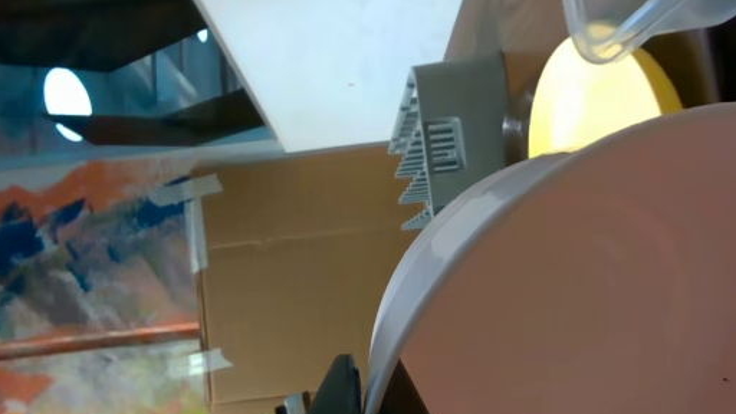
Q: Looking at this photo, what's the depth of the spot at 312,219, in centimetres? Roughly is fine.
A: 121 cm
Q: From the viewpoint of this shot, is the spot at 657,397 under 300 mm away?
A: yes
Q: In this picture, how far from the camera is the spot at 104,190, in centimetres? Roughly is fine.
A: 126 cm
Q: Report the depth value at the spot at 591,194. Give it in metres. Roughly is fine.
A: 0.12 m
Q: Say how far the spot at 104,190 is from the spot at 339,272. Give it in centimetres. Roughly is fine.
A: 69 cm
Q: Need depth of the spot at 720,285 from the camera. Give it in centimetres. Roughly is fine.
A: 13 cm
